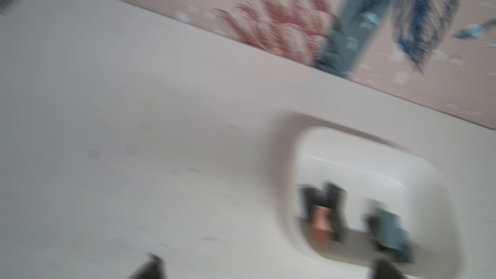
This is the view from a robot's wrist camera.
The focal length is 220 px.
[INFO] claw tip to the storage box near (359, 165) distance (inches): 12.1
